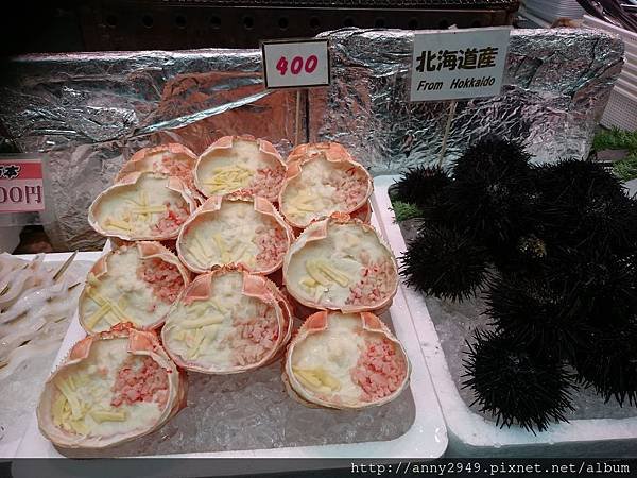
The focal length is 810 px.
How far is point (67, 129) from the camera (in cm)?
81.6
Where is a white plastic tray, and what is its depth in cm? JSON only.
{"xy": [398, 447], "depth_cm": 61.7}
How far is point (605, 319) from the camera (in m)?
0.660
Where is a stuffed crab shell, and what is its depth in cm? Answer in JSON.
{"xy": [110, 390], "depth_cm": 61.7}
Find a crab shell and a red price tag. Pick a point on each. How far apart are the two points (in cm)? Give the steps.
Crab shell: pixel (134, 348), depth ≈ 62.0 cm
Red price tag: pixel (295, 63), depth ≈ 77.3 cm
Offset in the image plane ≈ 27.9 cm
Depth offset = 77.3 - 62.0 = 15.3 cm
Distance = sqrt(offset in the image plane^2 + depth offset^2) = sqrt(27.9^2 + 15.3^2) = 31.8 cm
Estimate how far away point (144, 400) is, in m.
0.611
